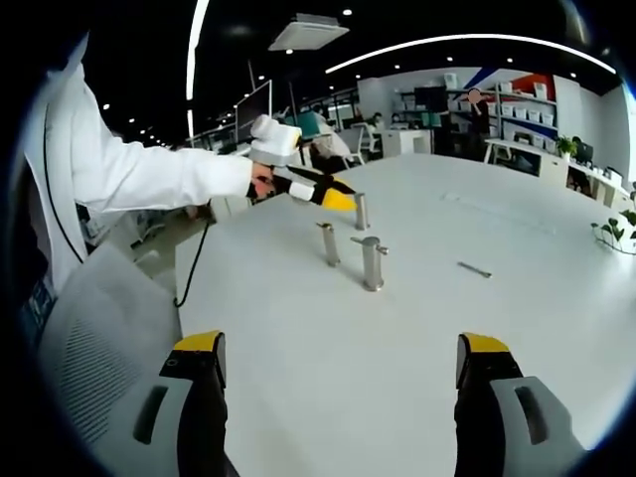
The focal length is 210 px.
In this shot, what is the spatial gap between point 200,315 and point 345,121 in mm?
6319

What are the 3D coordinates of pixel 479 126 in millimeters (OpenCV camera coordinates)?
(3388, -2650, 3360)

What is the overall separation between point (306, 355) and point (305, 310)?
6.0 centimetres

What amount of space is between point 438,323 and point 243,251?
34.2 cm

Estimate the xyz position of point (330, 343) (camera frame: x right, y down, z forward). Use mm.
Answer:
(0, 98, 192)

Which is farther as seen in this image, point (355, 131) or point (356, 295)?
point (355, 131)

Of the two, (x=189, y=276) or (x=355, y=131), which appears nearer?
(x=189, y=276)

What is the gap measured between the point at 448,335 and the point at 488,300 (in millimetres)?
73

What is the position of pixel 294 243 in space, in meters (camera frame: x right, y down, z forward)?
(-0.062, 0.001, 0.371)

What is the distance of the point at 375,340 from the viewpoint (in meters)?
0.186

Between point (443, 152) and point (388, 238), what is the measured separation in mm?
4326

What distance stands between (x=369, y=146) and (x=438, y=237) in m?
3.497

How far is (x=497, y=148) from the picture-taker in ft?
9.053

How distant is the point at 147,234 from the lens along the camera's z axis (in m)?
2.884

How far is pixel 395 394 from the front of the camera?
135 mm

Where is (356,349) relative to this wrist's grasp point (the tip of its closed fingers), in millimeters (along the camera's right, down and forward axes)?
(21, 38, 56)

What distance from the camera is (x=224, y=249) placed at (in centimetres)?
40.0

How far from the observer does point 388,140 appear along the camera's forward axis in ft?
10.435

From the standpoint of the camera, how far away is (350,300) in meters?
0.238

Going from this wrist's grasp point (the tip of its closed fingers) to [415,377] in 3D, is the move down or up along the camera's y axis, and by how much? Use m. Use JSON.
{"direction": "down", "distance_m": 0.052}

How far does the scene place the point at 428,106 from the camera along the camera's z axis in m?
3.015

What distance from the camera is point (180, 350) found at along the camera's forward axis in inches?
2.92

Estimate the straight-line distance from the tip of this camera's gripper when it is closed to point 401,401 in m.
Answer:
0.084

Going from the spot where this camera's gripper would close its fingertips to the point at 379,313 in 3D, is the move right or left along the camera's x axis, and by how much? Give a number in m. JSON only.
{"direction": "right", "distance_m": 0.048}

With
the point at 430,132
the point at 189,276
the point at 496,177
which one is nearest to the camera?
the point at 189,276

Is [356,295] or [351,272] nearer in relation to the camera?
[356,295]

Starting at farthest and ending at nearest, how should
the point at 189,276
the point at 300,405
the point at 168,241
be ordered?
the point at 168,241, the point at 189,276, the point at 300,405
